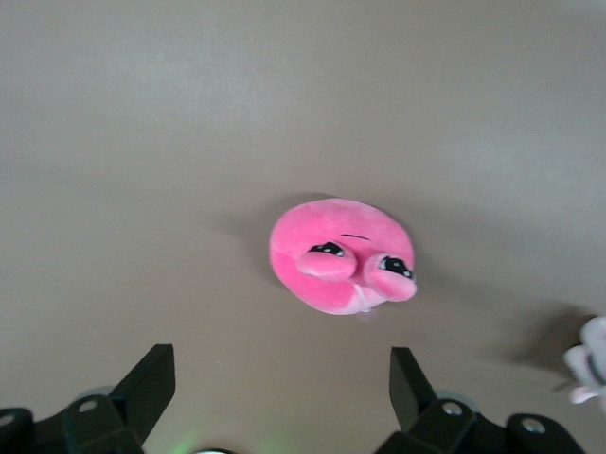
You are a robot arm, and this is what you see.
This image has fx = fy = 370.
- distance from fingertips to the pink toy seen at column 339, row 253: 23 centimeters
